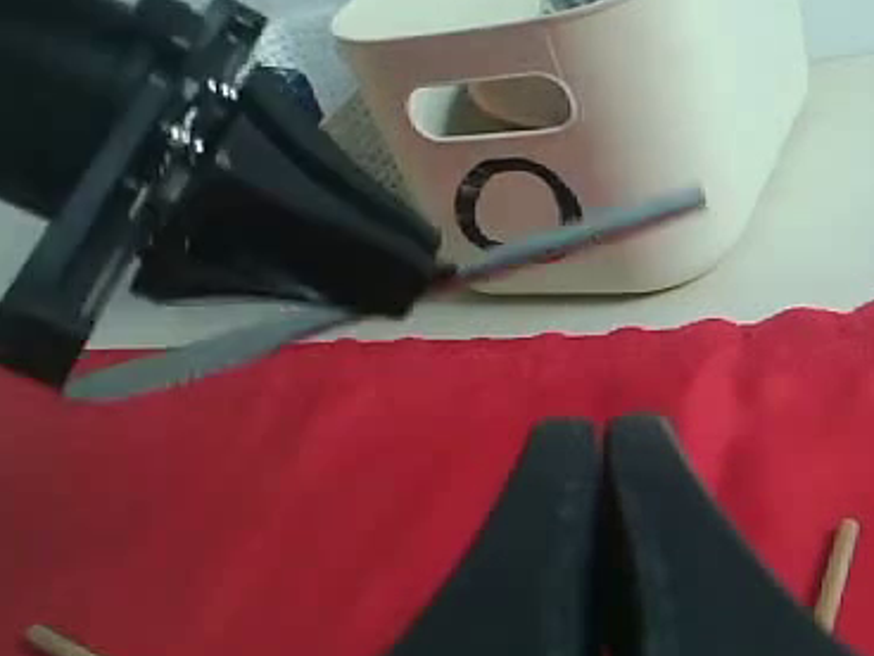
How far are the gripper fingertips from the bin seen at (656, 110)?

~0.376 m

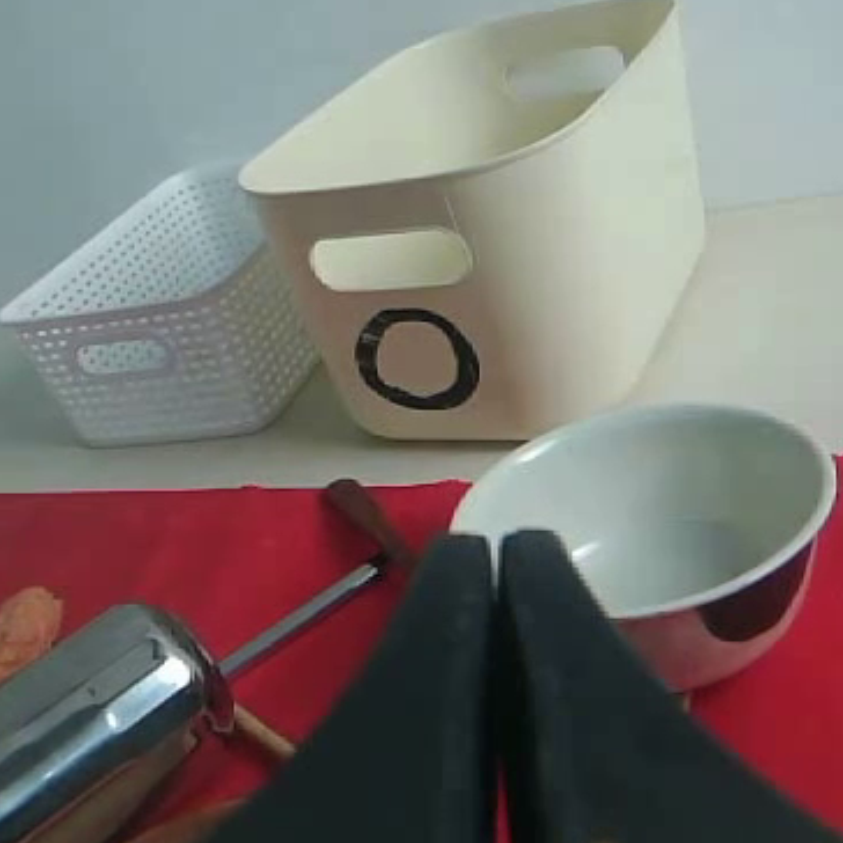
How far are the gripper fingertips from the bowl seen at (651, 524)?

~0.310 m

